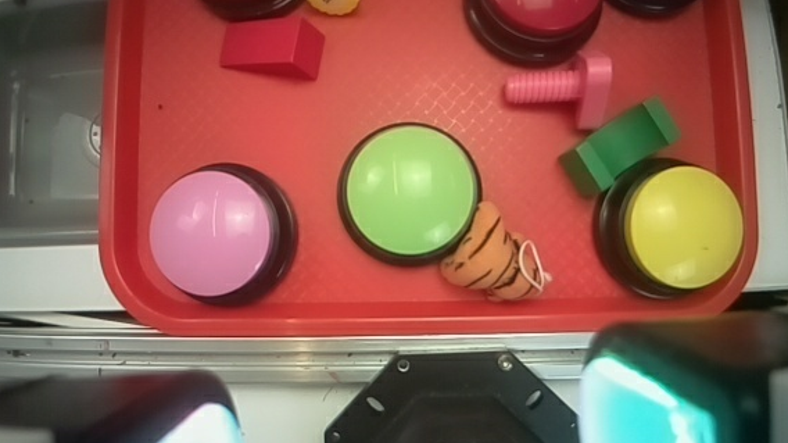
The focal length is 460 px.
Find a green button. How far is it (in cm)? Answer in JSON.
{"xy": [411, 189], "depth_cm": 25.8}
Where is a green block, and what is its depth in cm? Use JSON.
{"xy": [618, 146], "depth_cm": 28.0}
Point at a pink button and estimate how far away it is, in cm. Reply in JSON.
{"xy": [215, 233], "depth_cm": 25.6}
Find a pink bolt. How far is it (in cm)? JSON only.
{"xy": [562, 88], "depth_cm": 27.1}
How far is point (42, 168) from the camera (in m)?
0.294
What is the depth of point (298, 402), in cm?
28.9
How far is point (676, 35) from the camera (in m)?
0.293
